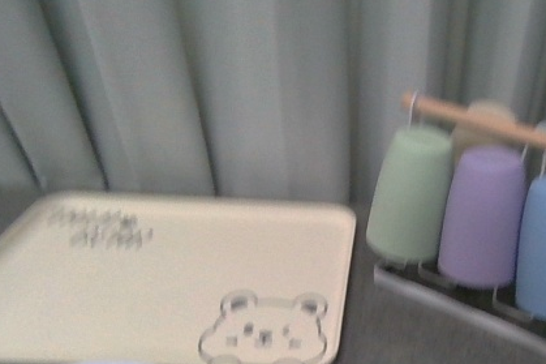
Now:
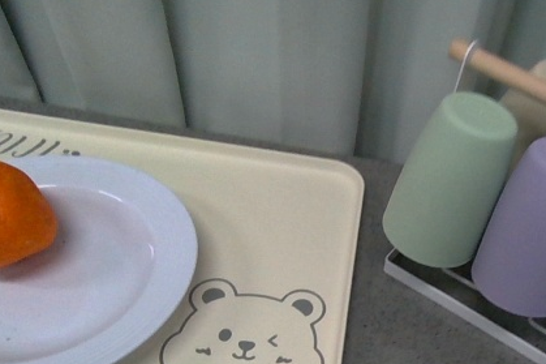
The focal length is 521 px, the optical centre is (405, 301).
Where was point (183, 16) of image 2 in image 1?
[211, 109]
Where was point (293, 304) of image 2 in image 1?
[302, 303]
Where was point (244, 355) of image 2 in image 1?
[263, 340]
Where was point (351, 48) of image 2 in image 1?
[337, 118]
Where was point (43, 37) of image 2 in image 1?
[110, 137]
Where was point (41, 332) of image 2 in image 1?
[109, 335]
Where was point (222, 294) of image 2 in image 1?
[245, 300]
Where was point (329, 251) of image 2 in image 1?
[329, 268]
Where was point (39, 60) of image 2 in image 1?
[106, 156]
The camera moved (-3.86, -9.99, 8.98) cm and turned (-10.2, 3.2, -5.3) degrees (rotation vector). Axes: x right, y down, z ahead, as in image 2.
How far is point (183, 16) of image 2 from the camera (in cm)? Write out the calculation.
Match in image 1: (211, 109)
Lens distortion: small
Without the rotation = (211, 109) rotated by (10.2, -3.2, 5.3) degrees = (183, -33)
Parallax in y = -33 - 16 = -49 px
Pixels from centre = -33 - 301 = -334 px
Depth = (focal length * move down - pixels from centre * move ahead) / parallax = (521 * (-9.99) - (-334) * 8.98) / (-49) = (-5204.79 - (-2999.32)) / (-49) = -2205.47 / (-49) = 45.0 cm
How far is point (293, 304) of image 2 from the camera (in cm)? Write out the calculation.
Match in image 1: (302, 303)
Lens distortion: small
Without the rotation = (302, 303) rotated by (10.2, -3.2, 5.3) degrees = (274, 198)
Parallax in y = 198 - 304 = -106 px
Pixels from centre = 198 - 301 = -103 px
Depth = (focal length * move down - pixels from centre * move ahead) / parallax = (521 * (-9.99) - (-103) * 8.98) / (-106) = (-5204.79 - (-924.94)) / (-106) = -4279.85 / (-106) = 40.4 cm
